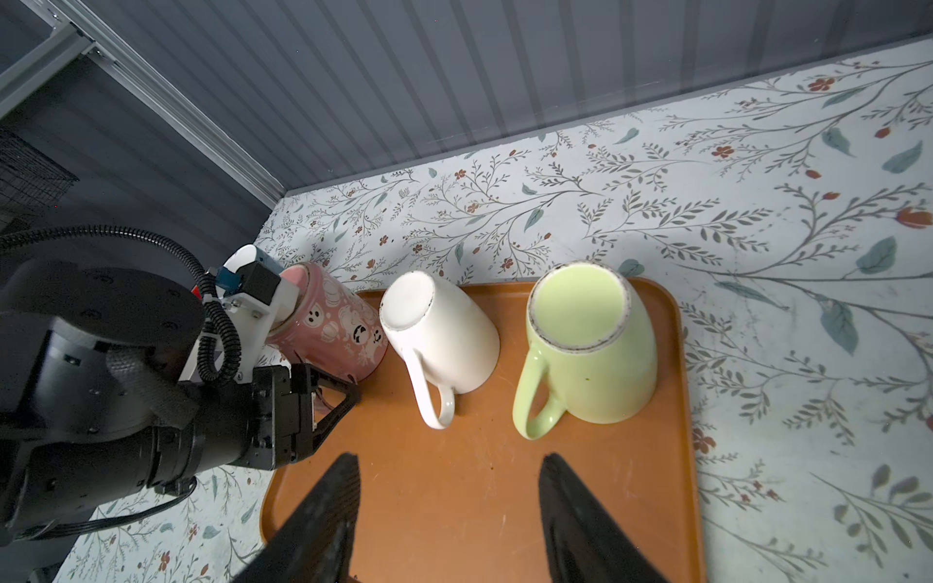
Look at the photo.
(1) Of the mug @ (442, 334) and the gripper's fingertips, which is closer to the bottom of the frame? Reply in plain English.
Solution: The gripper's fingertips are closer to the bottom edge than the mug @ (442, 334).
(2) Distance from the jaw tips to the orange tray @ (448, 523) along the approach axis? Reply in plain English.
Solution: 9.1 cm ahead.
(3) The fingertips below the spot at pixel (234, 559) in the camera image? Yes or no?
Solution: No.
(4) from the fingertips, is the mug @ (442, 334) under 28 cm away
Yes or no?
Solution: yes
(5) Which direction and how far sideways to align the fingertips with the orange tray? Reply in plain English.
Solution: It comes to 0.4 cm left.
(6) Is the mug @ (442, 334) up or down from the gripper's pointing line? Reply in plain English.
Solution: It's down.
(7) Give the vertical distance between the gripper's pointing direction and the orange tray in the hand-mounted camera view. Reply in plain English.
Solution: Approximately 18.5 cm down.
